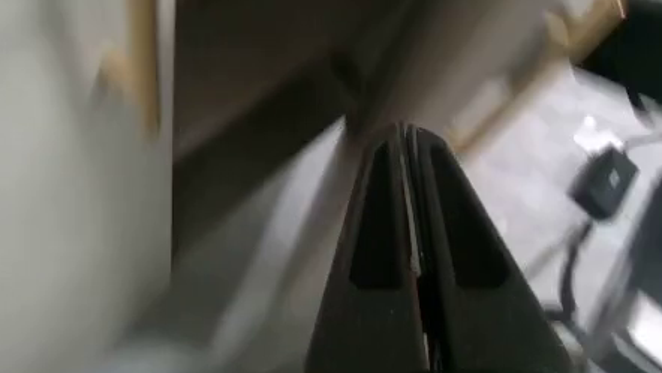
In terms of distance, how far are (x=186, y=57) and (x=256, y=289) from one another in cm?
42.4

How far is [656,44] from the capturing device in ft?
0.777

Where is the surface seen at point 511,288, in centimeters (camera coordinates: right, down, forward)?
(2.8, 1.6, 7.5)

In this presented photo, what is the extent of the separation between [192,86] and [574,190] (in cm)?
94.3

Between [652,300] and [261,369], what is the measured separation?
52.7cm

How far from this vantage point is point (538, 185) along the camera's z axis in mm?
1056

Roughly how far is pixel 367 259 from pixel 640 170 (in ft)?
4.376

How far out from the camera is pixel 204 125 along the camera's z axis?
436mm

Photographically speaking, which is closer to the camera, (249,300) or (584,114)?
(249,300)

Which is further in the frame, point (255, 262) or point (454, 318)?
point (255, 262)

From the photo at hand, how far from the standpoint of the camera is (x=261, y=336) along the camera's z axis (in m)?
0.755

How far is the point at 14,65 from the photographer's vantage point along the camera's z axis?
0.249 metres

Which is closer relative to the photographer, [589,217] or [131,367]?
[131,367]

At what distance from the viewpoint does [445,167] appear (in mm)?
104

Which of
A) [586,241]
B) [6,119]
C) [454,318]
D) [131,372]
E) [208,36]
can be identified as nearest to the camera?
[454,318]

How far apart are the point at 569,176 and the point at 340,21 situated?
2.597 feet

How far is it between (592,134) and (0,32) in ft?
4.136

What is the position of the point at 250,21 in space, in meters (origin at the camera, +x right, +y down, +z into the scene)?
(-0.082, -0.170, 0.503)

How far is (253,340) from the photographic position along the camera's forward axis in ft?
2.455

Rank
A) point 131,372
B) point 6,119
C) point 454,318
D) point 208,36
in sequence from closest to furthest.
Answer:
point 454,318, point 6,119, point 208,36, point 131,372

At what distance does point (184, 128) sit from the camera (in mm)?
428

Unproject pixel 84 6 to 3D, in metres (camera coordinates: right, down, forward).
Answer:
(-0.126, -0.093, 0.256)

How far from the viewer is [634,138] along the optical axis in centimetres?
123.0
